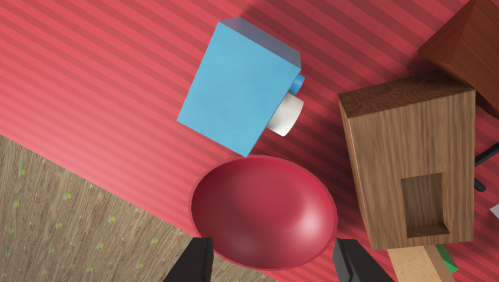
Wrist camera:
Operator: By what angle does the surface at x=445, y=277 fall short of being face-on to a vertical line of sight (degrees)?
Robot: 90°.
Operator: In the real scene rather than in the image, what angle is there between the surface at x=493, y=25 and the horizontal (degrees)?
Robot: 46°.
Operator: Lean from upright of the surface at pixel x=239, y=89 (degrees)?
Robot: 90°.
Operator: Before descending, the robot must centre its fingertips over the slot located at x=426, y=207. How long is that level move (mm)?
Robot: 111mm.
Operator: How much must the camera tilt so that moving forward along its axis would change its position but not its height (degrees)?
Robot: 62°.
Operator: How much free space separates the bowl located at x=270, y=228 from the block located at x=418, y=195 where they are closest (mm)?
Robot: 20mm.
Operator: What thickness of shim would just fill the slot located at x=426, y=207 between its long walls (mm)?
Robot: 29mm.
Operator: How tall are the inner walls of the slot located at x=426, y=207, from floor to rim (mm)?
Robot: 11mm.
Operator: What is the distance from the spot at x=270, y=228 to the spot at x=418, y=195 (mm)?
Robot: 143mm.
